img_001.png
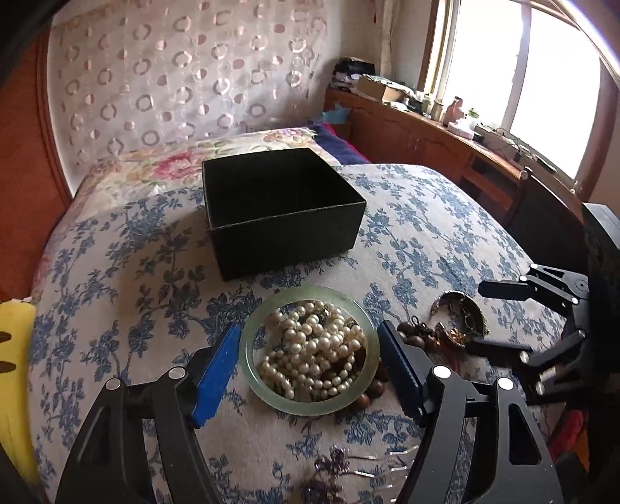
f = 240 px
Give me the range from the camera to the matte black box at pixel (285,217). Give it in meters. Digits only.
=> 0.168
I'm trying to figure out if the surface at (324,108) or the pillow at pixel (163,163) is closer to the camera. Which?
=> pillow at pixel (163,163)
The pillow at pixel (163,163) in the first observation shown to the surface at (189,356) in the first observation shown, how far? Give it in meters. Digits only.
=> 1.160
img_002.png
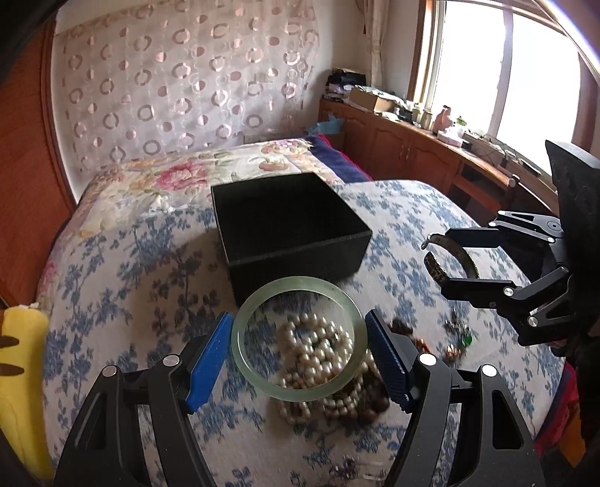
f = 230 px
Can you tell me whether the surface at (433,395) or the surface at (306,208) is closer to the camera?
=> surface at (433,395)
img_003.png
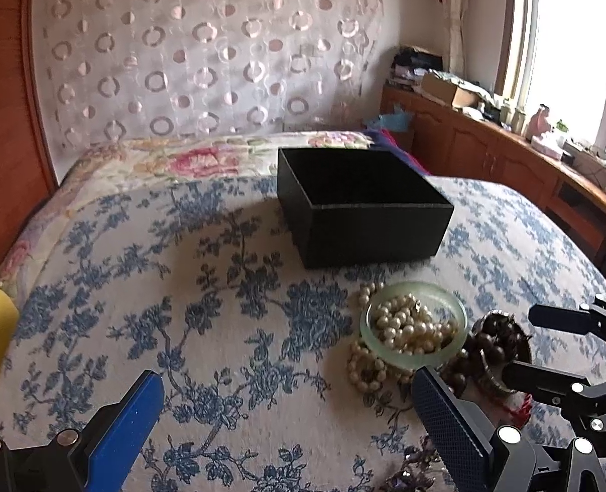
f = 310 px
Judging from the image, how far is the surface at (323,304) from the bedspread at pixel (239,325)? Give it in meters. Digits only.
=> 0.061
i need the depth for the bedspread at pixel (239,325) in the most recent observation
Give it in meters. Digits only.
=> 0.195
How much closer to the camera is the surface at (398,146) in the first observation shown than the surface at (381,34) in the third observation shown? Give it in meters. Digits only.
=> 0.428
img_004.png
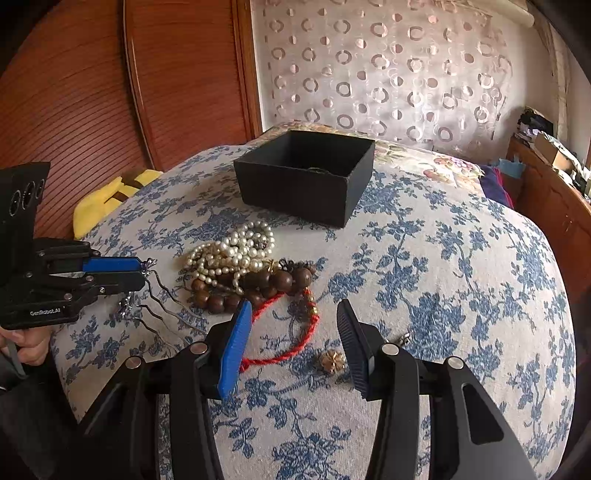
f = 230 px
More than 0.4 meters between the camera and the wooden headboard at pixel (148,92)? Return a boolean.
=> True
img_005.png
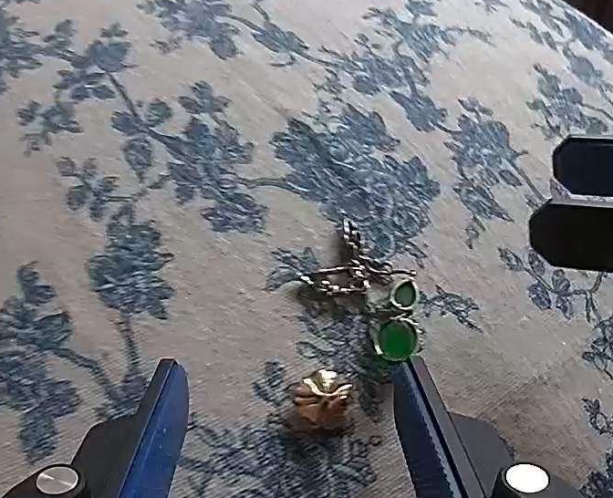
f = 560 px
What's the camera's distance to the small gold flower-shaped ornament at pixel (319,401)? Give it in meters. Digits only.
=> 0.132
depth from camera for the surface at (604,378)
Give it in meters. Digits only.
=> 0.148
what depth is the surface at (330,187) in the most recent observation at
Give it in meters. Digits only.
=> 0.179
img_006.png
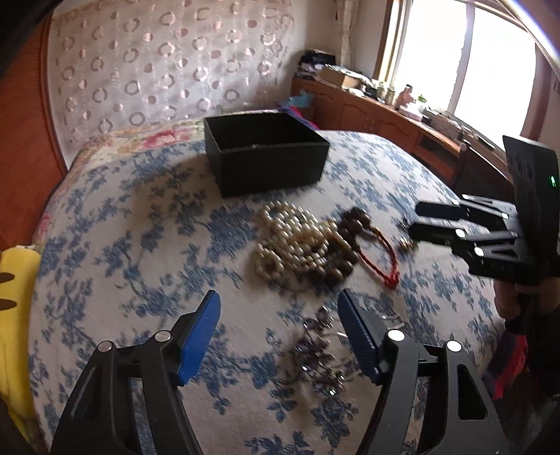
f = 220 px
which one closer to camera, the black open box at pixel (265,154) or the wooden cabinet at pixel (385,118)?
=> black open box
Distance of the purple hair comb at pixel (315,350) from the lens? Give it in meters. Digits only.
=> 0.123
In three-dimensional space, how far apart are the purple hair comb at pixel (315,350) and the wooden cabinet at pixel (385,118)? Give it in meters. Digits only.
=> 1.563
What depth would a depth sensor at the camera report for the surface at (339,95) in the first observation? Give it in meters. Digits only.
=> 1.696
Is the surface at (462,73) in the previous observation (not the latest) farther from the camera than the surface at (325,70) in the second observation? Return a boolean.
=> False
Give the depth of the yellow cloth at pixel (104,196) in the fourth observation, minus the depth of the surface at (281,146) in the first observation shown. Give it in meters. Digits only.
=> -0.634
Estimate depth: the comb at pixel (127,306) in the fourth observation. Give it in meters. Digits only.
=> 0.165
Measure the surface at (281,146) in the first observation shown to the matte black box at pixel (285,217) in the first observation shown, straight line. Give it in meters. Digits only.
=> 1.121
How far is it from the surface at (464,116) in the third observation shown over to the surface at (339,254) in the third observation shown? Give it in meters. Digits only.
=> 1.669
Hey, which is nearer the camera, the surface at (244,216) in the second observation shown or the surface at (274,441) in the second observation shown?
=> surface at (274,441) in the second observation shown
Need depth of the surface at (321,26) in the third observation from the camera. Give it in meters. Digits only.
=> 1.708
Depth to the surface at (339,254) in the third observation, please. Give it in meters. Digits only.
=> 0.240
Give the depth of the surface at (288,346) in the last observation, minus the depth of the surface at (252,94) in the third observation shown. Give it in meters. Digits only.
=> -1.772
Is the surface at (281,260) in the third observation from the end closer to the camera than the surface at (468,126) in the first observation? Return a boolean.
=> True
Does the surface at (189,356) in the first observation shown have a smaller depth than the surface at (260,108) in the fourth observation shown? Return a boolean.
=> True
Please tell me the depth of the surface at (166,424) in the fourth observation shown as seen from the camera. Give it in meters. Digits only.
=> 0.098
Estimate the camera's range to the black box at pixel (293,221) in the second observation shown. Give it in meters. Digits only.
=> 0.291
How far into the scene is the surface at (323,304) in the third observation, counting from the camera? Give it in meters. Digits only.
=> 0.217
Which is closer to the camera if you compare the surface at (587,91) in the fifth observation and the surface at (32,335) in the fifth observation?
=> surface at (32,335) in the fifth observation
